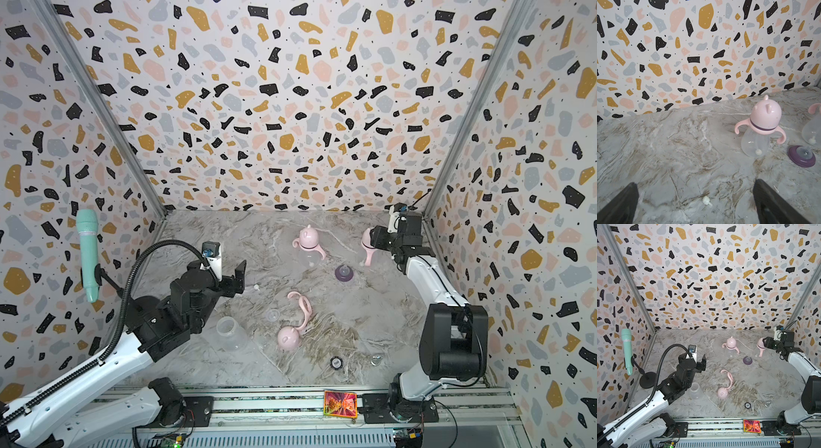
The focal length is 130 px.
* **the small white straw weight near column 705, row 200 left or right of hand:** right
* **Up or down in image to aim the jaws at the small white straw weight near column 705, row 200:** down
